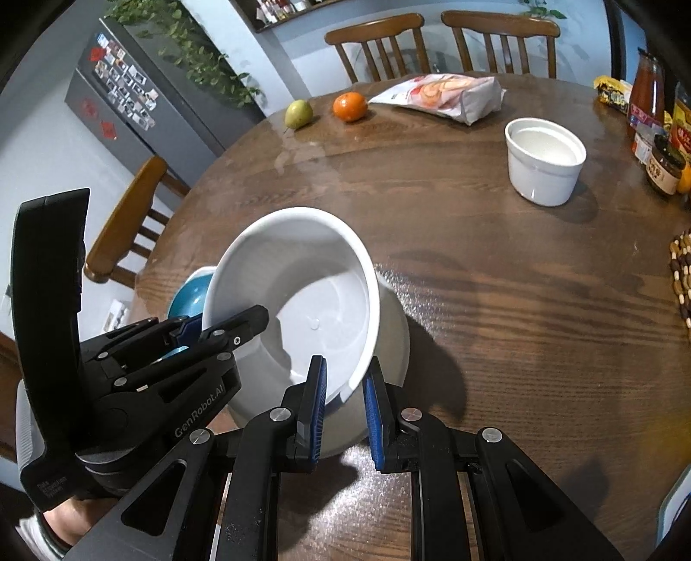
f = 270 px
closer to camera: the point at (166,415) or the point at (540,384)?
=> point at (166,415)
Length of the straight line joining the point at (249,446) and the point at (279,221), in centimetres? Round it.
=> 12
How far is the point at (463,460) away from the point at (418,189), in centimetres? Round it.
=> 26
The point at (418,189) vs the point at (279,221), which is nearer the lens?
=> point at (279,221)
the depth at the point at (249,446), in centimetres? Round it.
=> 6
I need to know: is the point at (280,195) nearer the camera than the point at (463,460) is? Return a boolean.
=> False
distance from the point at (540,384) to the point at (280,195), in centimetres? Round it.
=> 38
